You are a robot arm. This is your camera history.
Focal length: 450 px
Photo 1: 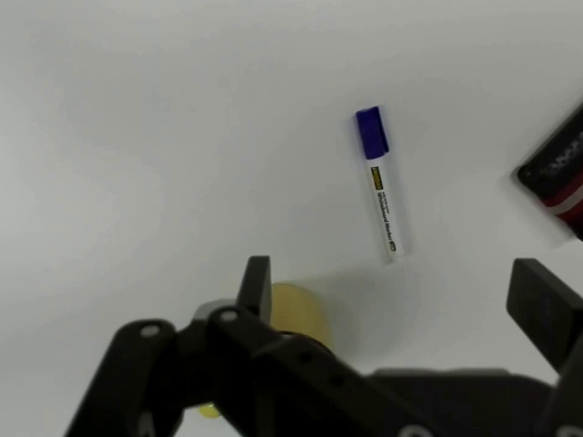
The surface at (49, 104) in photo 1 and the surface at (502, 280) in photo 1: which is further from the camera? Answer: the surface at (502, 280) in photo 1
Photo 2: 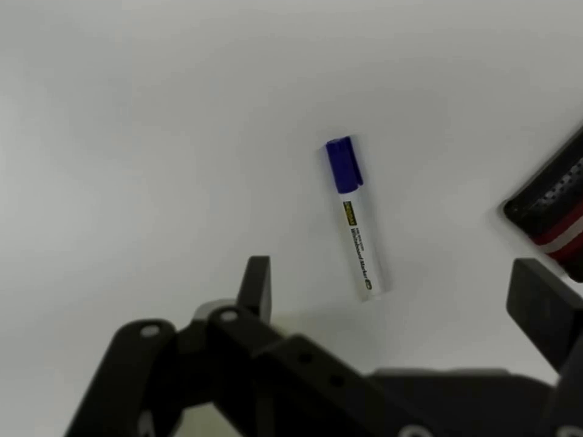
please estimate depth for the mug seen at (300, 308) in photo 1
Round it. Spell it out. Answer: thirty-six centimetres
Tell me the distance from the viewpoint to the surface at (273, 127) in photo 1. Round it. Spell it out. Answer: thirty-five centimetres
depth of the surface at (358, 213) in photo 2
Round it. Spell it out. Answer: thirty-three centimetres
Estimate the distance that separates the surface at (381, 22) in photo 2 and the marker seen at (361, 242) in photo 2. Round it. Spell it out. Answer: fifteen centimetres
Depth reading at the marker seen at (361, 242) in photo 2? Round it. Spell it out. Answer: thirty-three centimetres
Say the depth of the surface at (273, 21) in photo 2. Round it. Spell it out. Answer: twenty-nine centimetres
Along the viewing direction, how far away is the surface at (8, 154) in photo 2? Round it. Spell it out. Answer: thirty-two centimetres
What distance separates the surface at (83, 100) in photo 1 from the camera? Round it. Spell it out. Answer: thirty-four centimetres
